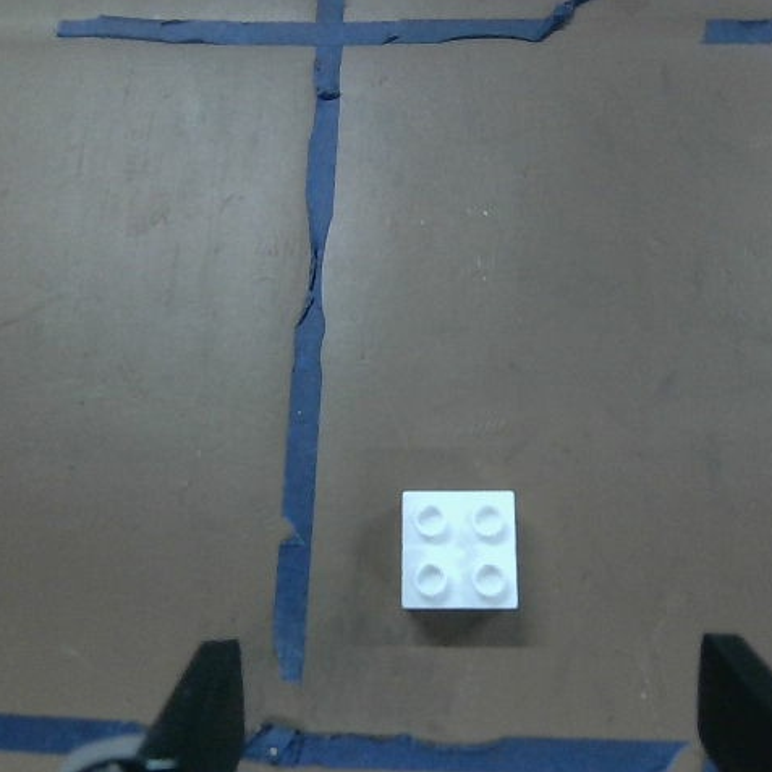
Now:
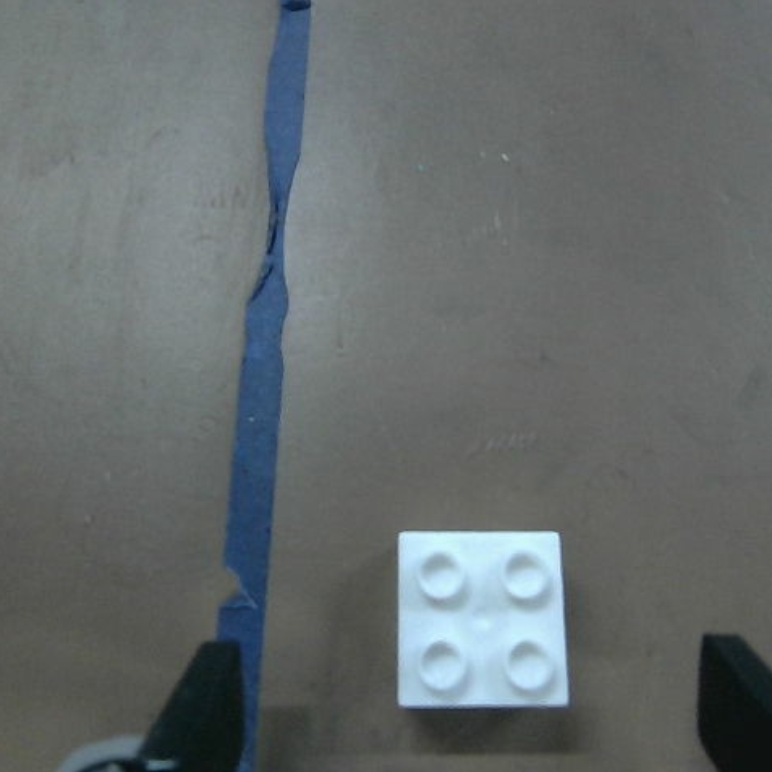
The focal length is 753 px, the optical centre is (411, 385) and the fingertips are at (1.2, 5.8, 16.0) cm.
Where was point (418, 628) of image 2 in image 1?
[415, 556]
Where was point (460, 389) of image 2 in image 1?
[450, 389]
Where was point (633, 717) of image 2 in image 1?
[569, 621]
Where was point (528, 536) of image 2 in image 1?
[493, 494]
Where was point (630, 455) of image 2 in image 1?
[573, 437]
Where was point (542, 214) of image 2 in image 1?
[513, 256]
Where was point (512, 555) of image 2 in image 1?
[480, 507]
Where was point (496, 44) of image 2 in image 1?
[480, 124]
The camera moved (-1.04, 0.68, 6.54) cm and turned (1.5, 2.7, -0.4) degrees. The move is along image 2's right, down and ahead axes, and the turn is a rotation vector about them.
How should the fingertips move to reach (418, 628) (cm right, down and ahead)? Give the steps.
Match in image 1: (415, 556)
Lens distortion: small
With the camera's turn undone = (415, 556) rotated by (-1.5, -2.7, 0.4) degrees = (378, 577)
Shift in y = 577 - 628 = -51 px
Pixels from centre = 577 - 385 = 192 px
Depth = (focal length * move down - pixels from centre * move ahead) / shift = (753 * 0.68 - 192 * 6.54) / (-51) = (512.04 - 1255.68) / (-51) = -743.64 / (-51) = 14.6 cm
Right of the camera = (x - centre x) * depth / focal length = (418 - 411) * 14.6 / 753 = 0.1 cm
Down from the camera = (y - centre y) * depth / focal length = (628 - 385) * 14.6 / 753 = 4.7 cm
From the fingertips = (right, down, depth) - fingertips = (0.1, 4.7, 14.6) - (1.2, 5.8, 16.0) = (-1.1, -1.1, -1.4) cm
Between the fingers? maybe
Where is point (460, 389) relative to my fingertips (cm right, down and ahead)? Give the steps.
Match in image 1: (450, 389)
Lens distortion: small
With the camera's turn undone = (450, 389) rotated by (-1.5, -2.7, 0.4) degrees = (414, 409)
Shift in x = 414 - 460 = -46 px
Pixels from centre = 414 - 411 = 3 px
Depth = (focal length * move right - pixels from centre * move ahead) / shift = (753 * (-1.04) - 3 * 6.54) / (-46) = (-783.12 - 19.62) / (-46) = -802.74 / (-46) = 17.5 cm
Right of the camera = (x - centre x) * depth / focal length = (460 - 411) * 17.5 / 753 = 1.1 cm
Down from the camera = (y - centre y) * depth / focal length = (389 - 385) * 17.5 / 753 = 0.1 cm
From the fingertips = (right, down, depth) - fingertips = (1.1, 0.1, 17.5) - (1.2, 5.8, 16.0) = (-0.1, -5.7, 1.5) cm
Between the fingers? no
